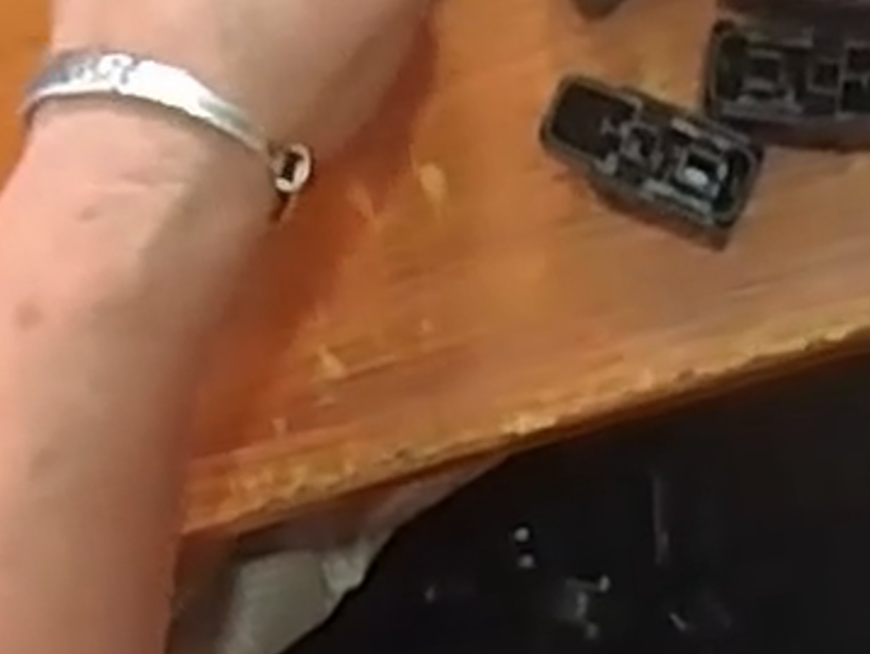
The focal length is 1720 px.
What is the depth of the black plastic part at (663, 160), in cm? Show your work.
Opposite edges: (542, 118), (748, 200)
Real size ≈ 5.2 cm
Size in pixels = √((748 − 542)² + (200 − 118)²) = 222 px
Depth = focal length × real size ÷ size in pixels = 1720 × 5.2 ÷ 222 = 40.3 cm
